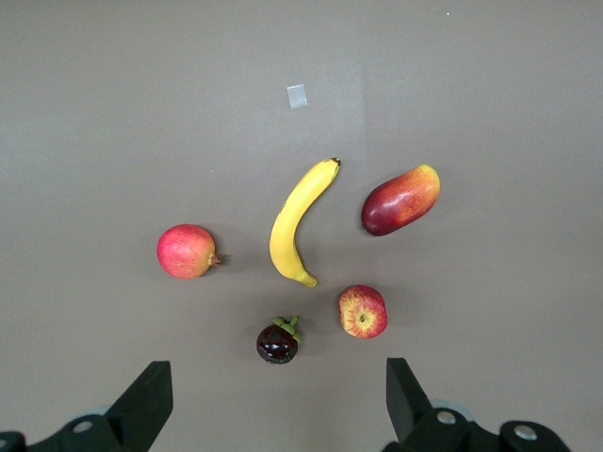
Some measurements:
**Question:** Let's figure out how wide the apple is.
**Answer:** 6.5 cm.

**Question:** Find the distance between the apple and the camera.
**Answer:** 49.8 cm.

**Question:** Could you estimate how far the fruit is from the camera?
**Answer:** 52.3 cm.

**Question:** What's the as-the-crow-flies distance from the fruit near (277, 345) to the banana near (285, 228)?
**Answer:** 16.9 cm.

